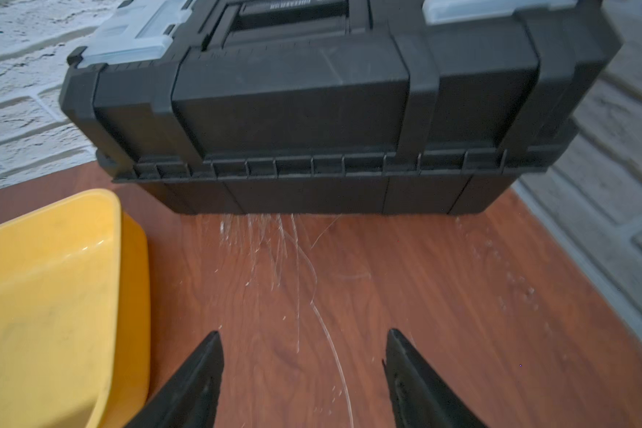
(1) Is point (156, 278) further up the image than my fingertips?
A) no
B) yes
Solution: B
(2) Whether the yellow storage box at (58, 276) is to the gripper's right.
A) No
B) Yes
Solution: A
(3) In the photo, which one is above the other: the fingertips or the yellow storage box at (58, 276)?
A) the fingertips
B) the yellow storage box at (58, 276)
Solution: B
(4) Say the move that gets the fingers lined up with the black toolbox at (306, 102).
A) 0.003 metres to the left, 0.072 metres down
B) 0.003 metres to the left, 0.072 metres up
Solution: B
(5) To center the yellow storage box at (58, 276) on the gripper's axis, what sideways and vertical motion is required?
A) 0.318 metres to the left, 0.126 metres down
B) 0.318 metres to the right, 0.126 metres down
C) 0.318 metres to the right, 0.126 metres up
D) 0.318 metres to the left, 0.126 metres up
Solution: A
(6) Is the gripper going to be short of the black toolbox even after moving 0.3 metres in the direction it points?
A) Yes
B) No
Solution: B
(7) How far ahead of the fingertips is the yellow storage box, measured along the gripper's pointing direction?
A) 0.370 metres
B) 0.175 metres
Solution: B
